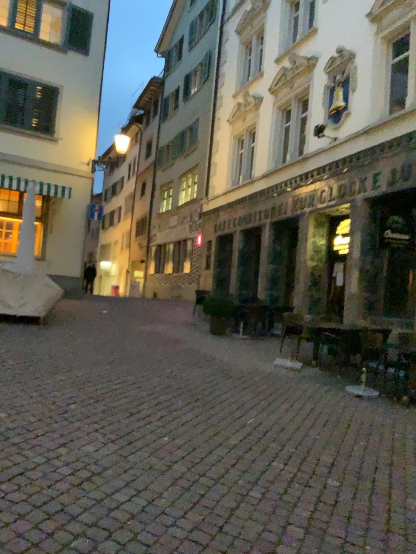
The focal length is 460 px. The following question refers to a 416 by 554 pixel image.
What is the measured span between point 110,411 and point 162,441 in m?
0.71

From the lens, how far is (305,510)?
283cm

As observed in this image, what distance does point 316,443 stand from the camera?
4.00 m

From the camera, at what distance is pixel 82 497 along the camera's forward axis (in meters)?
2.59

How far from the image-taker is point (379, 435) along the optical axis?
4441 mm

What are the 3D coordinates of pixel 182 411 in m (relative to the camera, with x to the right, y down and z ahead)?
(-0.24, 1.34, 4.41)

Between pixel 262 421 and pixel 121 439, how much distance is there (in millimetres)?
1457

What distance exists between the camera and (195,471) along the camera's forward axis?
10.3ft

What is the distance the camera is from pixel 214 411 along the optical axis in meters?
4.54

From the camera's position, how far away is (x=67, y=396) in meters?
4.28

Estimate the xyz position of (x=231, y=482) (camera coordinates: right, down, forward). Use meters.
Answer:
(0.16, 1.41, 3.07)

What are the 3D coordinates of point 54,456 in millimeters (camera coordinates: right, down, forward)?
(-1008, 1225, 3037)

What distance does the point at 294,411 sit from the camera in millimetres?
4773

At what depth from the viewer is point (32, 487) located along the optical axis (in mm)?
2613
